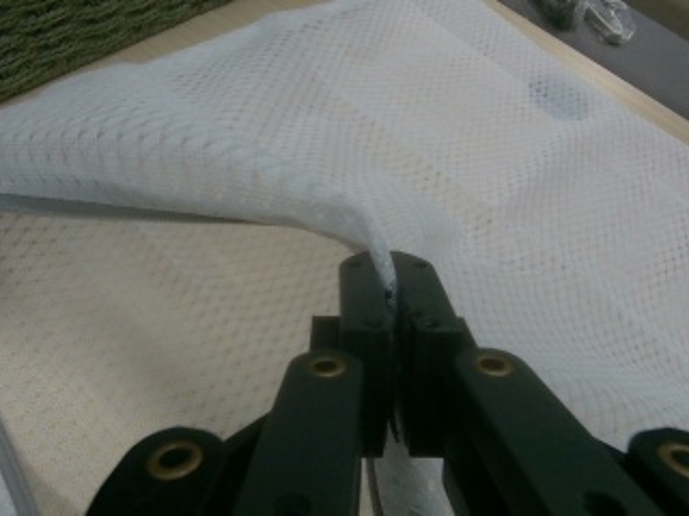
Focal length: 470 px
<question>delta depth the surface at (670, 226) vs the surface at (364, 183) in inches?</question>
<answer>1.5 inches</answer>
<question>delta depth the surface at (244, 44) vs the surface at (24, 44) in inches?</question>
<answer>2.5 inches</answer>
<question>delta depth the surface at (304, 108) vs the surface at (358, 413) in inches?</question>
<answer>8.5 inches</answer>
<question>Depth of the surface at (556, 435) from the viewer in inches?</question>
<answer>2.2 inches</answer>
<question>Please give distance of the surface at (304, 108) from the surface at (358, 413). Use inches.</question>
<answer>9.6 inches</answer>
